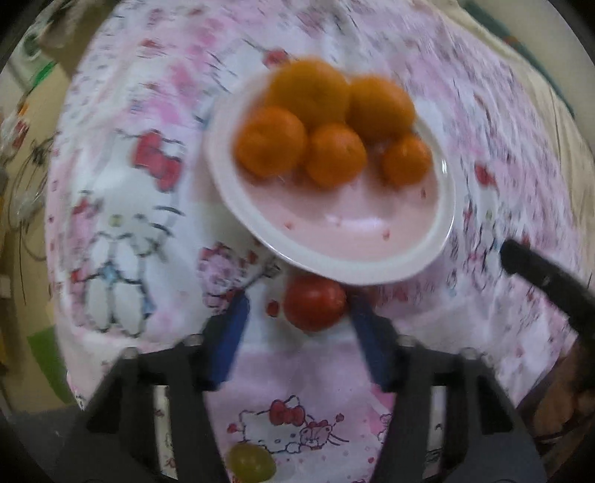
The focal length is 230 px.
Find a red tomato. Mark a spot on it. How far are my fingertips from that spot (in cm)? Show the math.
Where the fingertips would meet: pixel (298, 298), depth ~ 13.1 cm
Red tomato: pixel (314, 303), depth ~ 11.2 cm
Ahead = object depth - fingertip depth = 11.2 - 13.1 = -1.9 cm
Right of the fingertips ~ 0.8 cm
Down from the fingertips ~ -0.2 cm
Total distance = sqrt(ahead**2 + right**2 + down**2) = sqrt((-1.9)**2 + 0.8**2 + (-0.2)**2) = 2.1 cm
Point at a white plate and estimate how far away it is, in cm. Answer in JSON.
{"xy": [391, 268], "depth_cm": 13.1}
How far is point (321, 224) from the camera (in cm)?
15.2
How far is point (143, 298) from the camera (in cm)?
10.7
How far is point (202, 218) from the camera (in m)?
0.13
